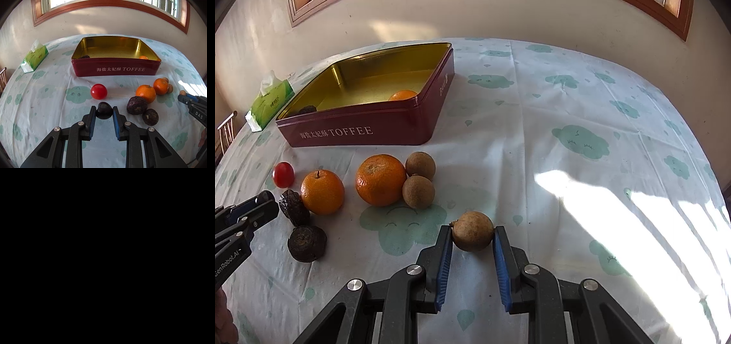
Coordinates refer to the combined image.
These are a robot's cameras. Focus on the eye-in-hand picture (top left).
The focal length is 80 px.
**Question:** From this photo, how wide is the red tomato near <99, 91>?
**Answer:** Around 0.031 m across.

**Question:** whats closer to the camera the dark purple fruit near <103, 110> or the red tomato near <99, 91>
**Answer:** The dark purple fruit, I think.

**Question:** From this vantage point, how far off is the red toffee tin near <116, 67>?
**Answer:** Roughly 0.178 m from the viewpoint.

